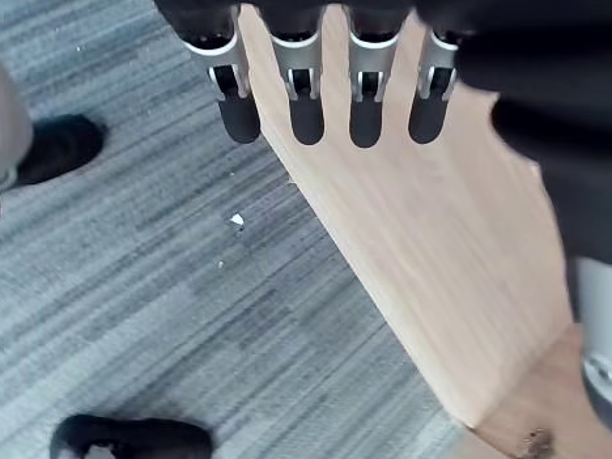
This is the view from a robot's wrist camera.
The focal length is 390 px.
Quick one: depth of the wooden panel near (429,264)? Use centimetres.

60.0 centimetres.

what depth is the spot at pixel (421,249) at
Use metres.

0.597 metres.

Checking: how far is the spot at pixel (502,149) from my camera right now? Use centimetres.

63.6 centimetres.

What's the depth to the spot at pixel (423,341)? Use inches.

23.6 inches.

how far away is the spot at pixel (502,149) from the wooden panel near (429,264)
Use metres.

0.240 metres.

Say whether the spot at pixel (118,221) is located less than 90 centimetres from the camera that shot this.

Yes.

